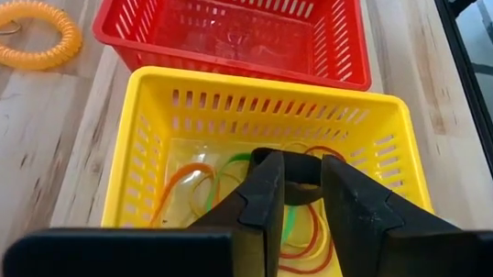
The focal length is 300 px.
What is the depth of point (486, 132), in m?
0.273
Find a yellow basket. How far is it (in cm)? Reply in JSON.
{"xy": [186, 105], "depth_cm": 16.4}
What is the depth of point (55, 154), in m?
0.166
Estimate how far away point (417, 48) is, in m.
0.296
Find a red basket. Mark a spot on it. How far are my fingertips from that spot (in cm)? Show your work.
Where the fingertips would meet: pixel (302, 172), depth ≈ 11.0 cm
Red basket: pixel (235, 13), depth ≈ 24.5 cm
Forward = object depth − fingertip depth = 24.5 − 11.0 = 13.5 cm
Right of the fingertips ≈ -4.3 cm
Down from the fingertips ≈ -10.7 cm
Straight-line distance = √(forward² + right² + down²) = √(13.5² + (-4.3)² + (-10.7)²) = 17.8 cm
